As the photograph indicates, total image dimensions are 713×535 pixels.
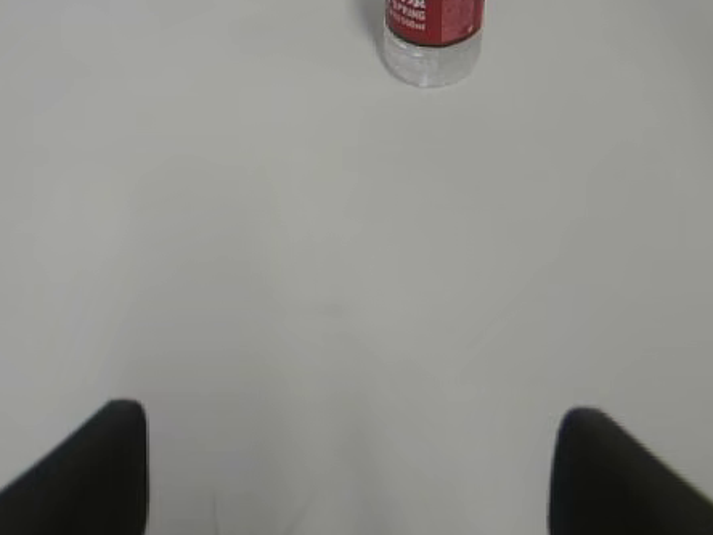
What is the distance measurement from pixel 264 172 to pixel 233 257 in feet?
0.208

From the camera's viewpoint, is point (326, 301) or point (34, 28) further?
point (34, 28)

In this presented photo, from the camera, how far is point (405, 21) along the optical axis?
464 mm

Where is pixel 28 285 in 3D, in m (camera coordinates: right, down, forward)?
(-0.174, 0.009, 0.419)

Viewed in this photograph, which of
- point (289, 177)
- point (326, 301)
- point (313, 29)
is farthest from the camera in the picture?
point (313, 29)

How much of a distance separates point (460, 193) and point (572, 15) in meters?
0.178

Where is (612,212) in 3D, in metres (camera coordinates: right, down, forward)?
(0.136, -0.029, 0.423)

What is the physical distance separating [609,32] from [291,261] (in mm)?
266

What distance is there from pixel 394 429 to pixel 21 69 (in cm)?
36.5

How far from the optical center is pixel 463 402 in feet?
1.191

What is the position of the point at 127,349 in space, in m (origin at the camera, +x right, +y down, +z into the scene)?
(-0.113, 0.040, 0.391)

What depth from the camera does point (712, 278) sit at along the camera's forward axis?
39.4 cm

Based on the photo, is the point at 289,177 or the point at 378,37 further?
the point at 378,37

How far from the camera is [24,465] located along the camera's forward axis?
0.358 meters

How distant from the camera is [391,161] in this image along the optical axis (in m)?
0.457

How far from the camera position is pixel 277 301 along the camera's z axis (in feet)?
1.321

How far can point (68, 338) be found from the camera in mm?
397

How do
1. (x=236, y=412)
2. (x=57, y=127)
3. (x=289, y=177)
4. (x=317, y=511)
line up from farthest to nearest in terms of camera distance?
(x=57, y=127)
(x=289, y=177)
(x=236, y=412)
(x=317, y=511)

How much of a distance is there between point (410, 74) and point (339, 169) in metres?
0.087

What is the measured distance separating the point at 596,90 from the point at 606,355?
0.613 feet

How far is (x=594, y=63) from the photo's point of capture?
497 millimetres

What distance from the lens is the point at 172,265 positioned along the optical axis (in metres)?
0.421

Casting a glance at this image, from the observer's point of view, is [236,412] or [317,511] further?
[236,412]
